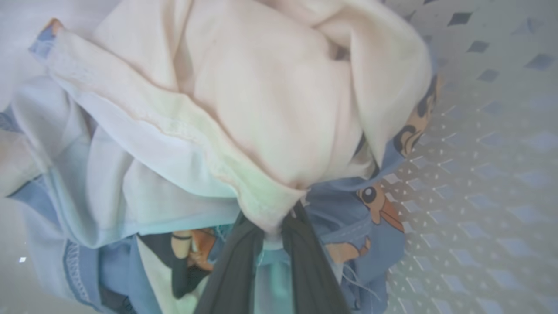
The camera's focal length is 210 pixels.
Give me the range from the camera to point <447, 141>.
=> 14.8 centimeters.
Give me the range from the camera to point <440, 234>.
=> 15.5 centimeters.
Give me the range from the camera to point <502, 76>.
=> 13.2 centimeters.
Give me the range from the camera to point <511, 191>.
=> 15.8 centimeters.
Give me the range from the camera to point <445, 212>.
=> 15.3 centimeters.
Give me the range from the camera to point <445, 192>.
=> 15.2 centimeters.
